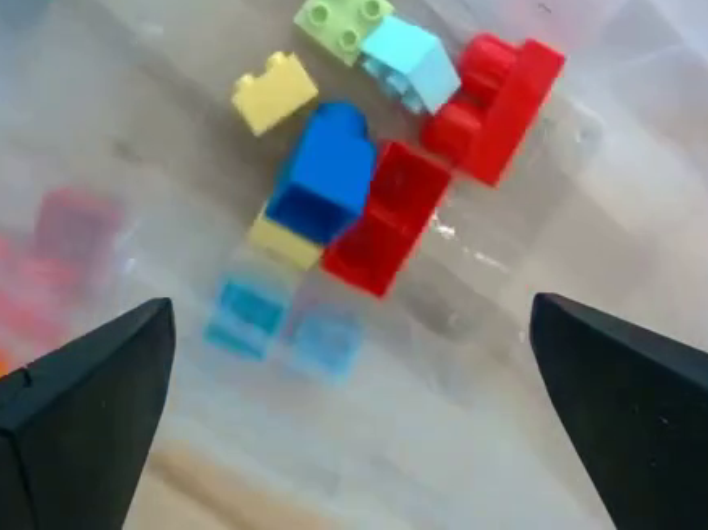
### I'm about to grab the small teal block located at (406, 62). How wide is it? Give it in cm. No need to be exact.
About 3 centimetres, judging by the image.

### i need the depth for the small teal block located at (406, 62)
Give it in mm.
Maybe 217 millimetres.

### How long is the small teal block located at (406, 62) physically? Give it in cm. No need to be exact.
Around 4 centimetres long.

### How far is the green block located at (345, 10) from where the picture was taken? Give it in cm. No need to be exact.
The green block located at (345, 10) sits about 23 centimetres away.

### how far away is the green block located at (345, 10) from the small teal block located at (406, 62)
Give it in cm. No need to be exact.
Approximately 4 centimetres.

